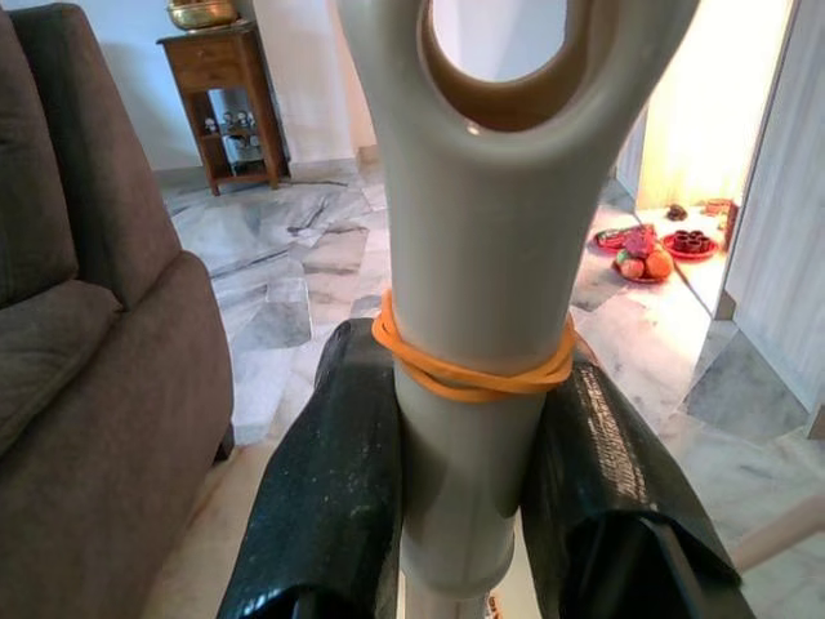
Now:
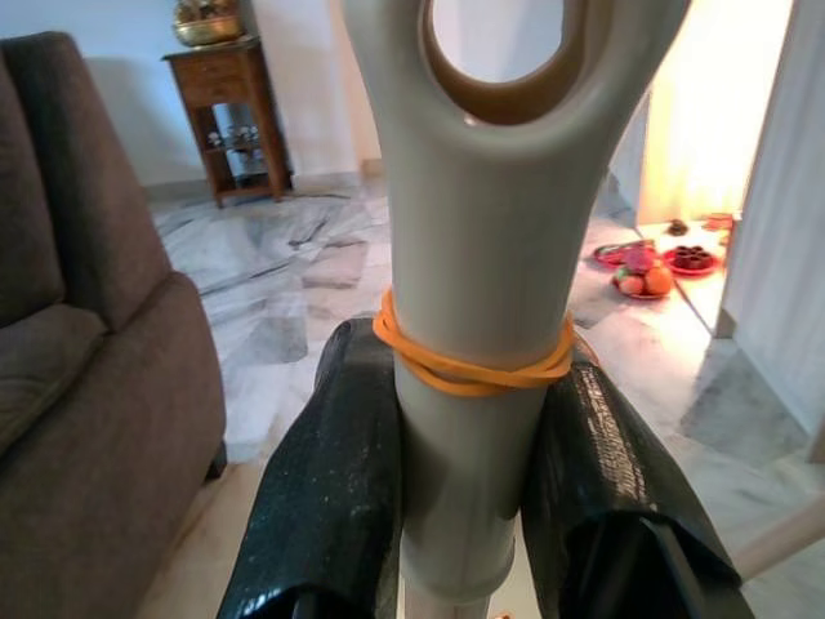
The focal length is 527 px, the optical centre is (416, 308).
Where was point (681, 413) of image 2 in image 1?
[683, 392]
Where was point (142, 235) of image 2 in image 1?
[153, 212]
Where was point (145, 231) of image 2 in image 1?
[155, 208]
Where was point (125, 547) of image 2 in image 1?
[142, 522]
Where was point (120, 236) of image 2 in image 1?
[132, 213]
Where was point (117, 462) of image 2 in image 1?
[134, 438]
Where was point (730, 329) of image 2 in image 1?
[730, 311]
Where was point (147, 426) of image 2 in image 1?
[161, 403]
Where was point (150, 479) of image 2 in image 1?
[164, 455]
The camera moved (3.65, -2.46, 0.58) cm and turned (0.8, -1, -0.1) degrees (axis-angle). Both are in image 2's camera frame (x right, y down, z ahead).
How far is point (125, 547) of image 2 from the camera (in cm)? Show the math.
In image 1: (142, 522)
Lens distortion: small
With the camera's turn undone = (142, 522) rotated by (-0.8, 1, 0.1) degrees = (152, 528)
Parallax in x = 152 - 125 = 27 px
Pixels from centre = 152 - 416 = -264 px
Depth = (focal length * move right - pixels from centre * move ahead) / parallax = (527 * 3.65 - (-264) * 0.58) / 27 = (1923.55 - (-153.12)) / 27 = 2076.67 / 27 = 76.9 cm
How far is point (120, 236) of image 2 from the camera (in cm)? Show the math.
In image 1: (132, 213)
Lens distortion: small
With the camera's turn undone = (132, 213) rotated by (-0.8, 1, 0.1) degrees = (145, 221)
Parallax in x = 145 - 120 = 25 px
Pixels from centre = 145 - 416 = -271 px
Depth = (focal length * move right - pixels from centre * move ahead) / parallax = (527 * 3.65 - (-271) * 0.58) / 25 = (1923.55 - (-157.18)) / 25 = 2080.73 / 25 = 83.2 cm
